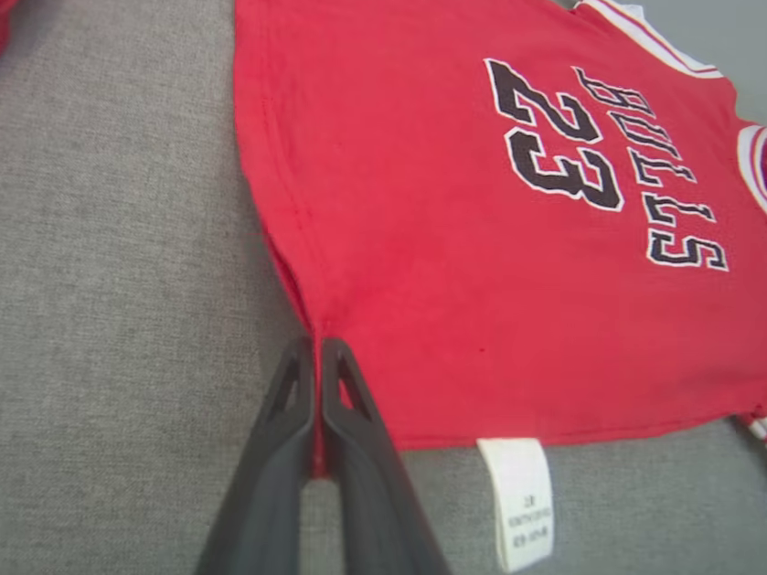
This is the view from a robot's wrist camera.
For the white care label near (515, 457) versus the garment near (551, 251), the deeper object is the garment.
As the crow flies, the white care label near (515, 457) to the garment near (551, 251) is 0.10 metres.
Physically, the white care label near (515, 457) is about 0.05 metres in length.
